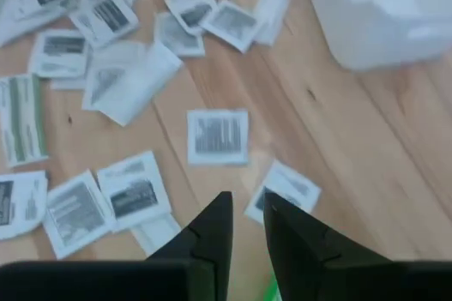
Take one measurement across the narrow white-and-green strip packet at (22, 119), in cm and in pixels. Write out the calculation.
Real span ≈ 3.5 cm
Edges: (1, 122), (42, 118)
Apparent span = √((42 - 1)² + (122 - 118)²) = 41 px
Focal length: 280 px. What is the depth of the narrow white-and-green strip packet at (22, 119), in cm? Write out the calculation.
Distance = focal length · real span / apparent span = 280 · 3.5 / 41 = 23.9 cm
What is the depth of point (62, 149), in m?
0.240
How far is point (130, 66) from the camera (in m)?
0.267
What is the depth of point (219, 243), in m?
0.068
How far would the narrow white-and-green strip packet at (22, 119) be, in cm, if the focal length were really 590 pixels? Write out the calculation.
Distance = focal length · real span / apparent span = 590 · 3.5 / 41 = 50.4 cm
